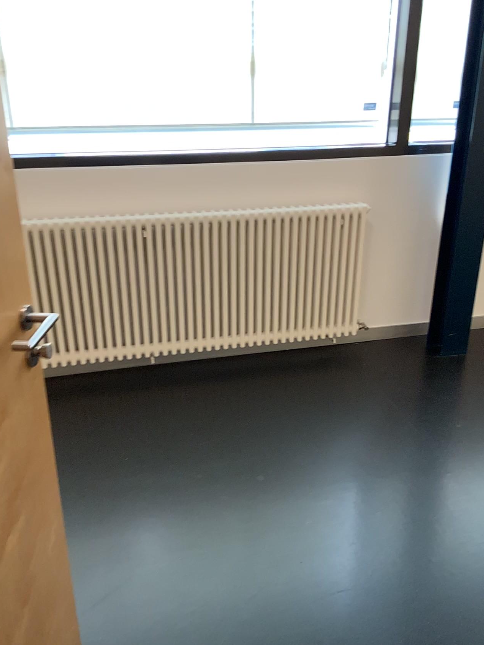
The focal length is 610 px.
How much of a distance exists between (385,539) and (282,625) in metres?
0.51

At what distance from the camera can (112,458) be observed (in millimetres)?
2543

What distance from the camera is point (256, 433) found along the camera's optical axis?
273 cm

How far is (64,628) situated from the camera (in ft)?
5.24

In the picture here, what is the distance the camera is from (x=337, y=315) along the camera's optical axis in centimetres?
338

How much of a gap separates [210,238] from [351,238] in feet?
2.48

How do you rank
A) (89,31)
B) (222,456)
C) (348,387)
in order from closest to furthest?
(222,456)
(89,31)
(348,387)

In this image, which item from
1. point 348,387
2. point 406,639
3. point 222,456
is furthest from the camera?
point 348,387

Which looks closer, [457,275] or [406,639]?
[406,639]

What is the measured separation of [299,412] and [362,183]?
126 centimetres

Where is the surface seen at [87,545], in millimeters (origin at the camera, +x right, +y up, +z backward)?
(-524, -754, -2106)

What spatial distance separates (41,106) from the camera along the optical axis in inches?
112

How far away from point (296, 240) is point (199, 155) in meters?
0.65

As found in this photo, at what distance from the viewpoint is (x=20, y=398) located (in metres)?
1.28

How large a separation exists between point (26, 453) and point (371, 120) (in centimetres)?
255

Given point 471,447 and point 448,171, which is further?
point 448,171

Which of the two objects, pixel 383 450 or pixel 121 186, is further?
pixel 121 186

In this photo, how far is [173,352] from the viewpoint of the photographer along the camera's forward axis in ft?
10.6

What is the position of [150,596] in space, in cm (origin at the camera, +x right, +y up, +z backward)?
(-28, -84, -191)

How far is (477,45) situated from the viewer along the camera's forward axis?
2.79m

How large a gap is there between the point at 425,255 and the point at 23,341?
2.69 metres

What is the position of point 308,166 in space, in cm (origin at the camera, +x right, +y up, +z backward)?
(34, 79, -309)

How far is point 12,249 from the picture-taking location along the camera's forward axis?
3.91 feet
